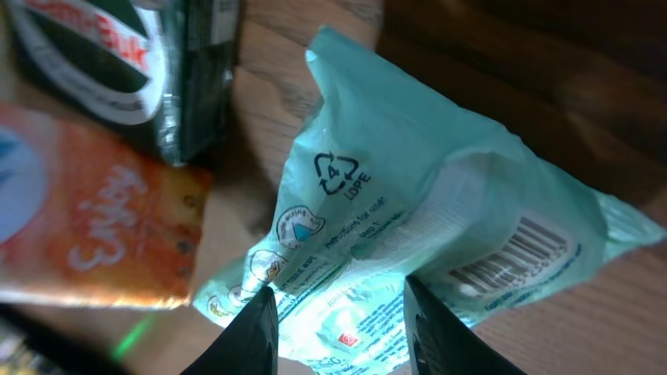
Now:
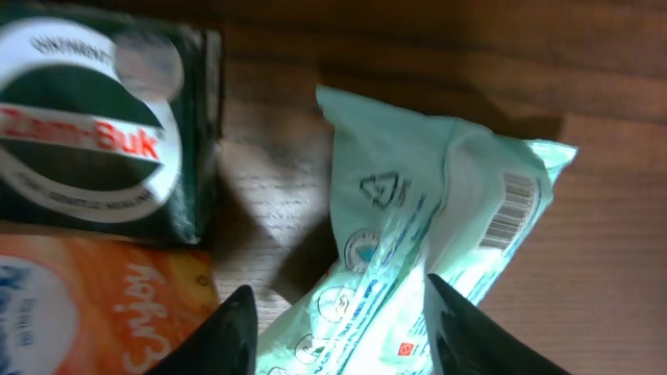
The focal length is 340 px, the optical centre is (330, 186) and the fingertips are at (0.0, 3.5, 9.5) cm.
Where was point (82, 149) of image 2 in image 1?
[86, 39]
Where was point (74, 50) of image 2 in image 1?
out of view
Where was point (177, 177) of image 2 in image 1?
[163, 96]
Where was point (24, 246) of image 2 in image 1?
[19, 120]
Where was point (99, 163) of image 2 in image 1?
[101, 58]
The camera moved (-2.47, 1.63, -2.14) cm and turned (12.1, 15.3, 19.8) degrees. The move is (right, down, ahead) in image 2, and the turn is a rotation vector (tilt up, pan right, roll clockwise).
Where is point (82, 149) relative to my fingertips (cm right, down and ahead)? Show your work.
Match in image 1: (86, 39)
Lens distortion: small
Corrected for the turn = (86, 39) rotated by (-12.1, -15.3, -19.8) degrees = (-106, 215)
Disparity in x = -106 − 82 = -188 px
Pixels from centre = -106 − 330 = -436 px
Depth = (focal length × move right − pixels from centre × move ahead) / disparity = (340 × (-2.47) − (-436) × (-2.14)) / (-188) = (-839.8 − 933.04) / (-188) = -1772.84 / (-188) = 9.4 cm
Right of the camera = (x − centre x) × depth / focal length = (82 − 330) × 9.4 / 340 = -6.9 cm
Down from the camera = (y − centre y) × depth / focal length = (149 − 186) × 9.4 / 340 = -1.0 cm
Offset = (right, down, depth) − fingertips = (-6.9, -1.0, 9.4) − (0.0, 3.5, 9.5) = (-6.9, -4.5, -0.1) cm
Would the fingertips close on that exact spot? no
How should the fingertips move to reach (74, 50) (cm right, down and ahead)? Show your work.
Match in image 1: out of view, so can't triangulate
Depth ≈ 8.3 cm
Right of the camera = (x − centre x) × depth / focal length = (74 − 330) × 8.3 / 340 = -6.2 cm
Down from the camera = (y − centre y) × depth / focal length = (50 − 186) × 8.3 / 340 = -3.3 cm
Offset = (right, down, depth) − fingertips = (-6.2, -3.3, 8.3) − (0.0, 3.5, 9.5) = (-6.2, -6.8, -1.2) cm
Would the fingertips close on that exact spot? no
